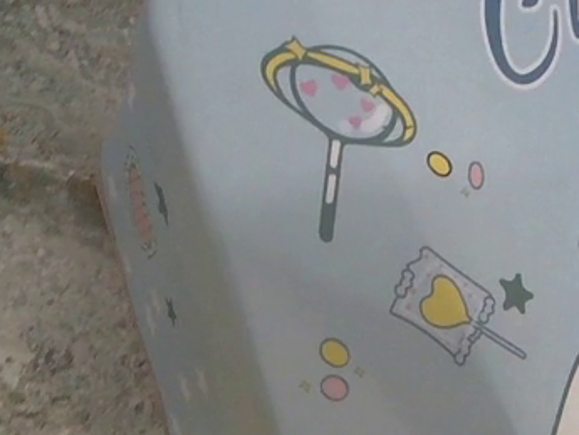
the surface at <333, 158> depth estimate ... 88 mm.
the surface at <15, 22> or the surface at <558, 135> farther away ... The surface at <15, 22>.
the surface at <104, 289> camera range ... 143 mm.
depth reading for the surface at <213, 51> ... 87 mm.
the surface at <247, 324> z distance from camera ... 80 mm.
